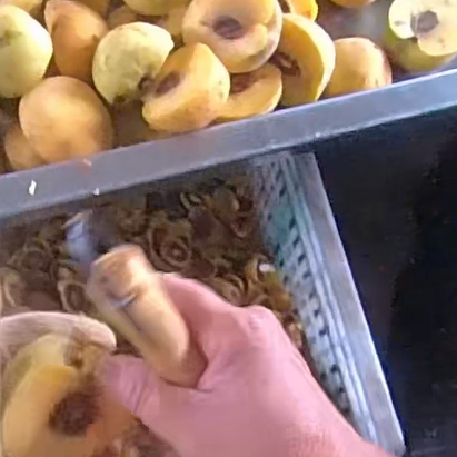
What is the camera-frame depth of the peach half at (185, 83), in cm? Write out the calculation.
Edges: (186, 44), (186, 132)
True size across the view ≈ 5.3 cm
Apparent size = 132 - 44 = 88 px
Focal length ≈ 650 px
Depth = focal length * true size / apparent size = 650 * 5.3 / 88 = 39.1 cm
